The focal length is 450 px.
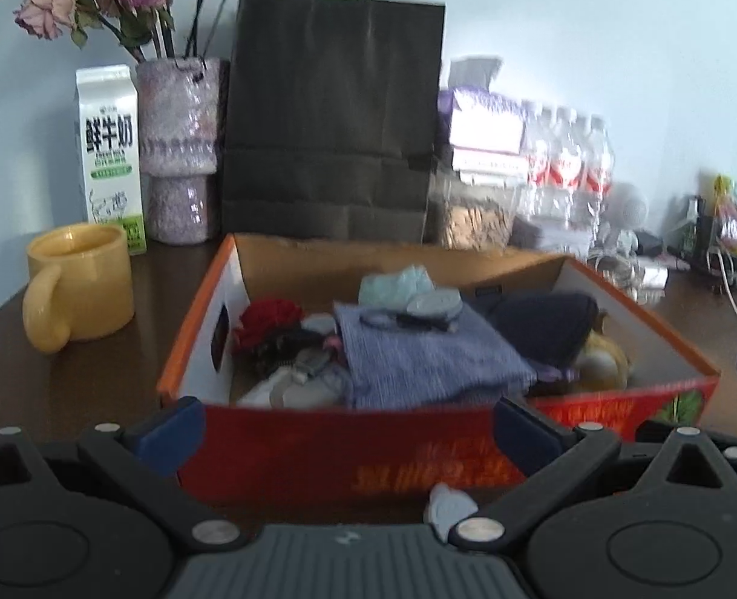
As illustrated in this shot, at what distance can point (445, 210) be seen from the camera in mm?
562

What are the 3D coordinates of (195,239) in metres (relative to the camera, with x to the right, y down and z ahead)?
(-0.226, -0.079, 0.561)

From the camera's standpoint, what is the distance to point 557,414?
20.5 centimetres

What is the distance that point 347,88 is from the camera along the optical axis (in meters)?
0.500

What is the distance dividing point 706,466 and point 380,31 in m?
0.540

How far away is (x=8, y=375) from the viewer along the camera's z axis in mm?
268

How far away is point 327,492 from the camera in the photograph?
0.211m

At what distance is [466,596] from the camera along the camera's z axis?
47 millimetres

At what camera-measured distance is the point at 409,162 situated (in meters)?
0.534

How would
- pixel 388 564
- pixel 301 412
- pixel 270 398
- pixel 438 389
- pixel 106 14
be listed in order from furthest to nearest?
pixel 106 14 → pixel 270 398 → pixel 438 389 → pixel 301 412 → pixel 388 564

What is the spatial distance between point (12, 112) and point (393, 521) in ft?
2.668

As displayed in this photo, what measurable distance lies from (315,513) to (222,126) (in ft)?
1.547

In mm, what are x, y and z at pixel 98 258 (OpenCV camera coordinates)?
(-214, -32, 314)

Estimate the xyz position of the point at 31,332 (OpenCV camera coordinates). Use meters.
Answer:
(-0.244, 0.026, 0.261)

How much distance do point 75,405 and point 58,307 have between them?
9.1cm

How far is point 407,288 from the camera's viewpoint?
13.93 inches

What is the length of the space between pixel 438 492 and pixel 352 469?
0.050m

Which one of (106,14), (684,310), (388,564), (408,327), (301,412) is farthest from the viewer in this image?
(684,310)

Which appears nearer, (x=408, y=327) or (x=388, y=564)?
(x=388, y=564)

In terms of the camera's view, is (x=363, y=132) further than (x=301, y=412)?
Yes

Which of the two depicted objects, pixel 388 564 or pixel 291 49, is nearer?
pixel 388 564

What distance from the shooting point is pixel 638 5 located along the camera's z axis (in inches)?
21.66

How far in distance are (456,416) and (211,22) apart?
58.9 cm
